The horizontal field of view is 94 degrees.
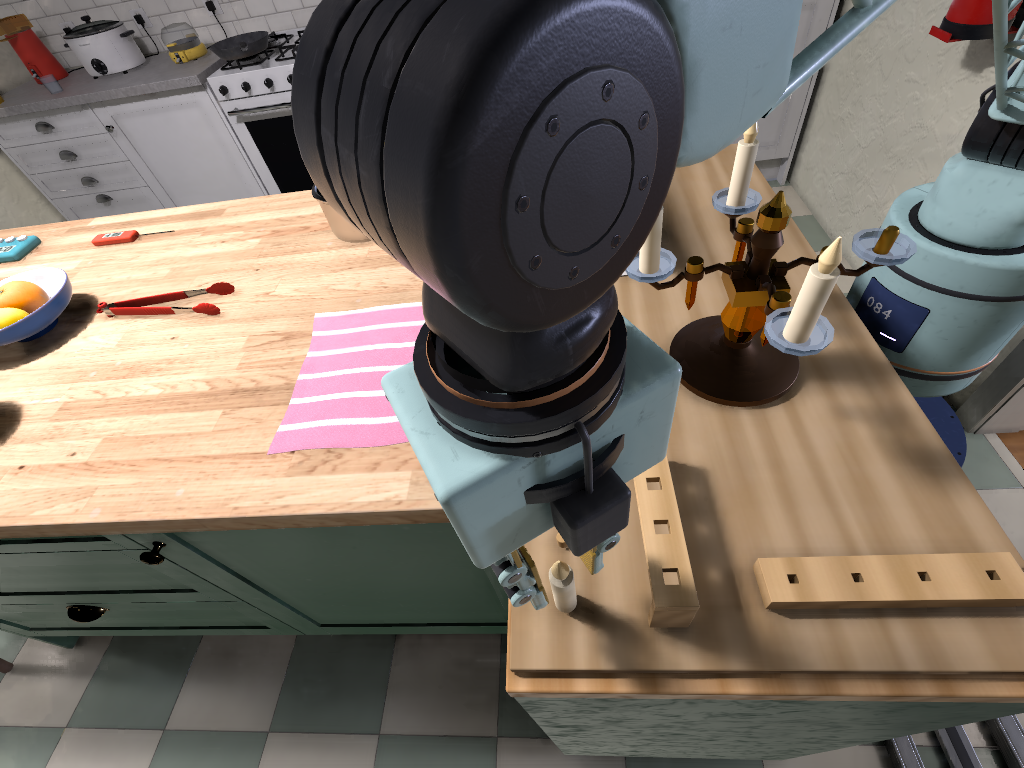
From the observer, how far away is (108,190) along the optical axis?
8.832ft

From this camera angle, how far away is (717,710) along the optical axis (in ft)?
1.624

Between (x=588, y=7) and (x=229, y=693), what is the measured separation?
1.723m

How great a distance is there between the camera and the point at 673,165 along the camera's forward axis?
5.26 inches

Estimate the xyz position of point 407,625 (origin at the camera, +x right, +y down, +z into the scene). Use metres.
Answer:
(-0.253, 0.584, 1.146)

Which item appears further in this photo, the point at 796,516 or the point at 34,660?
the point at 34,660

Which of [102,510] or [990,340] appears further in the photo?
[990,340]

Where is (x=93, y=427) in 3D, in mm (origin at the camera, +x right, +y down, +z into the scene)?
(-661, 69, 749)

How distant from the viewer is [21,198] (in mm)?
2619

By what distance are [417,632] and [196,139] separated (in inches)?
105.94

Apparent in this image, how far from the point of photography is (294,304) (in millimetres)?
891

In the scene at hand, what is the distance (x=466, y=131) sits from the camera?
0.089 m

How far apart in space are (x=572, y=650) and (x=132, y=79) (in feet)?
10.579

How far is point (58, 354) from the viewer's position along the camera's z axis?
893 mm

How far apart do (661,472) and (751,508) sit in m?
0.118

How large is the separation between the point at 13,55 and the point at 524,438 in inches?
162.72

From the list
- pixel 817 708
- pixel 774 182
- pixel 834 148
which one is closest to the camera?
pixel 817 708

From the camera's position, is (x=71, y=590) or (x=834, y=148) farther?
(x=834, y=148)

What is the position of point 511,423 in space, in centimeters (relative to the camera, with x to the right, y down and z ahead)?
(0.0, 1.4, 17.0)

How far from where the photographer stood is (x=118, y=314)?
3.075ft

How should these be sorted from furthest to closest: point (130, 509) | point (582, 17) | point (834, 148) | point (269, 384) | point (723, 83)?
point (834, 148) → point (269, 384) → point (130, 509) → point (723, 83) → point (582, 17)

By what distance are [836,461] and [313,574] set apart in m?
0.873

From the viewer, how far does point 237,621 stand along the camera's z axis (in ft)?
3.872
